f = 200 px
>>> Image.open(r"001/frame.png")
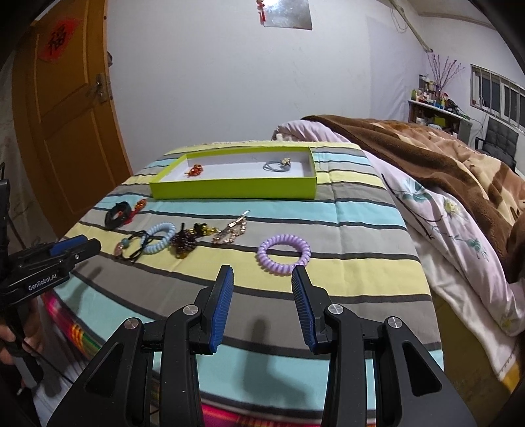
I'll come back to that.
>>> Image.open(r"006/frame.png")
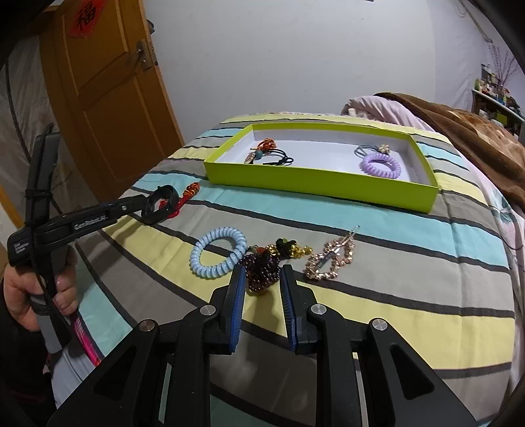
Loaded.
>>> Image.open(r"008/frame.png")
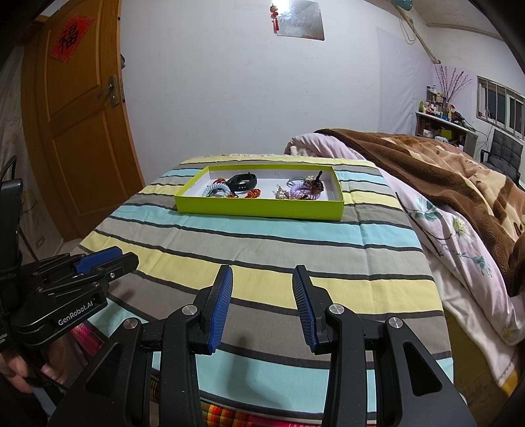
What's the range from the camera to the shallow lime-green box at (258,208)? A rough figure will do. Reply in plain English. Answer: From where the picture was taken, the shallow lime-green box at (258,208) is about 30 cm away.
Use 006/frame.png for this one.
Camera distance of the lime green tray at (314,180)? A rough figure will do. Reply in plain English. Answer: The lime green tray at (314,180) sits 20 cm from the camera.
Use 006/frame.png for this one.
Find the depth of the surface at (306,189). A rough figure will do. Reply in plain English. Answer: Relative to the camera, the surface at (306,189) sits at a depth of 21 cm.
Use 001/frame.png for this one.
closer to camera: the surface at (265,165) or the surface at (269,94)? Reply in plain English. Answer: In the depth comparison of the surface at (265,165) and the surface at (269,94), the closer one is the surface at (265,165).
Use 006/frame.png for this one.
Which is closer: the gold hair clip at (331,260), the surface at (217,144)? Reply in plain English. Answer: Out of the gold hair clip at (331,260) and the surface at (217,144), closest to the camera is the gold hair clip at (331,260).
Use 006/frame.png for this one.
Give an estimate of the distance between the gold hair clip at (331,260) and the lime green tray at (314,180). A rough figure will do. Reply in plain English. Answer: The straight-line distance between the gold hair clip at (331,260) and the lime green tray at (314,180) is 9 cm.
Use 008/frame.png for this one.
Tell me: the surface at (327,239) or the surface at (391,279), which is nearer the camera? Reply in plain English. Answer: Between the surface at (327,239) and the surface at (391,279), the one closer to the camera is the surface at (391,279).
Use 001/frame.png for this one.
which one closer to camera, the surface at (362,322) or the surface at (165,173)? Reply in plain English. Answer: Measured from the camera, the closer of the surface at (362,322) and the surface at (165,173) is the surface at (362,322).
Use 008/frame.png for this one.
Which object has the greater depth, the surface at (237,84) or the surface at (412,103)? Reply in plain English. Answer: Of the surface at (237,84) and the surface at (412,103), the more remote from the camera is the surface at (412,103).
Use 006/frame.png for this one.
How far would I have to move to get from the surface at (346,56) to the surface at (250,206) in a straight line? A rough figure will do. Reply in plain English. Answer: The 3D distance between the surface at (346,56) and the surface at (250,206) comes to 136 cm.
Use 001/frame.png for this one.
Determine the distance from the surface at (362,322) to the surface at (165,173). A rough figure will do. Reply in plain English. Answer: A straight line from the surface at (362,322) to the surface at (165,173) would be 39 cm long.
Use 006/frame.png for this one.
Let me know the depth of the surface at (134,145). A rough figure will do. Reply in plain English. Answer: Looking through the camera, the surface at (134,145) is about 99 cm away.
